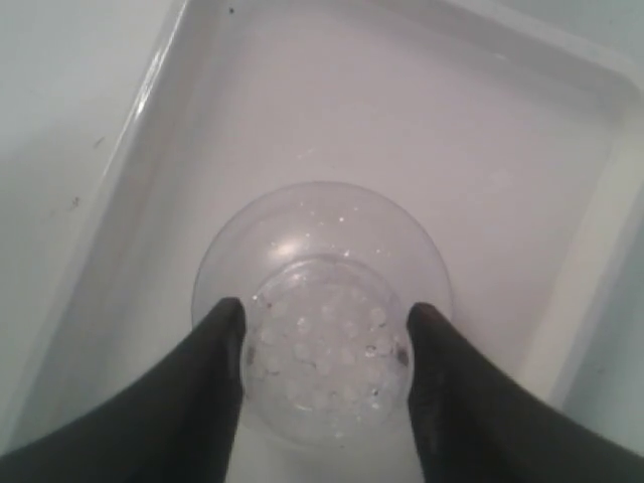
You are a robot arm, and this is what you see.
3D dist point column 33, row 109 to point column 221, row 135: 6.6 cm
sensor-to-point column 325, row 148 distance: 17.8 cm
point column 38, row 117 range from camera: 17.6 cm
